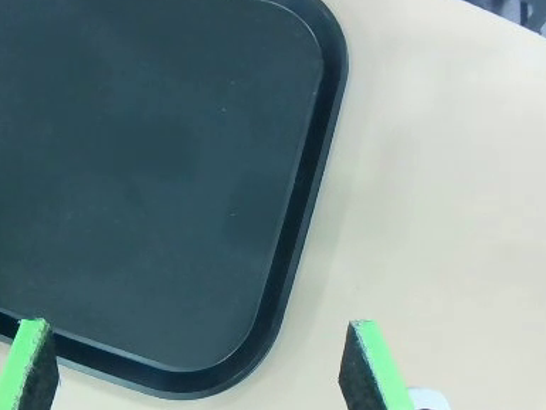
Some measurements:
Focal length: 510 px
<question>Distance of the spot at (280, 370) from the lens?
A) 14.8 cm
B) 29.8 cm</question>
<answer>B</answer>
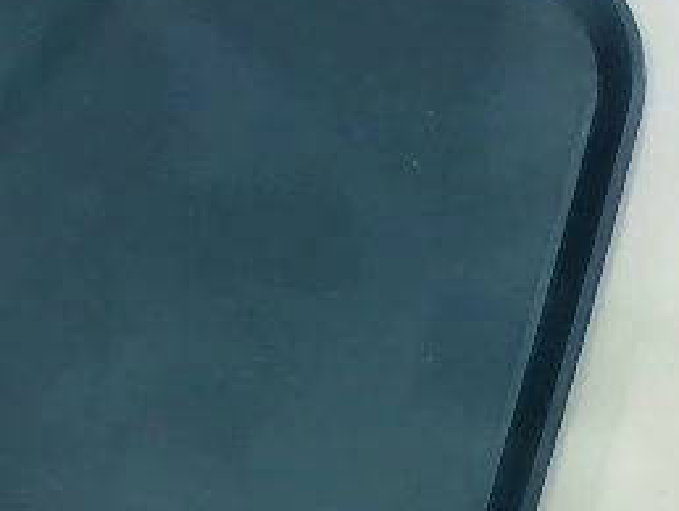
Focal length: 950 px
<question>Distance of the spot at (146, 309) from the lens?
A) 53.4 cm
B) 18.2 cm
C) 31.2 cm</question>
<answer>C</answer>
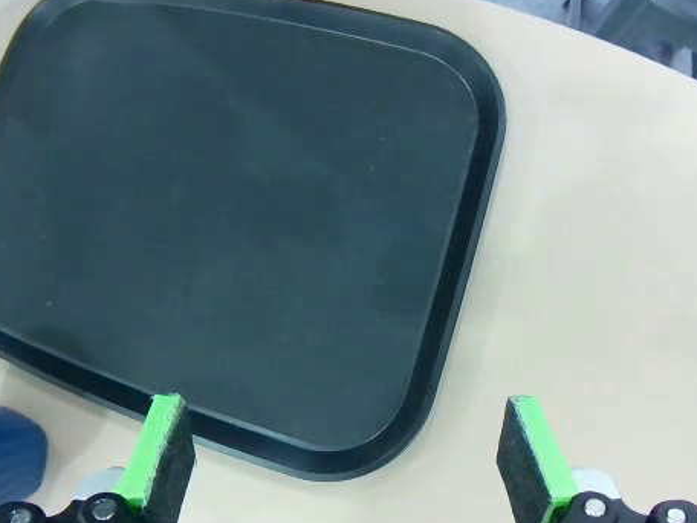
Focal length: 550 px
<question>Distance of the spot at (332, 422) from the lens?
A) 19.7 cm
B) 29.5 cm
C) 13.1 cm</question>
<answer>B</answer>
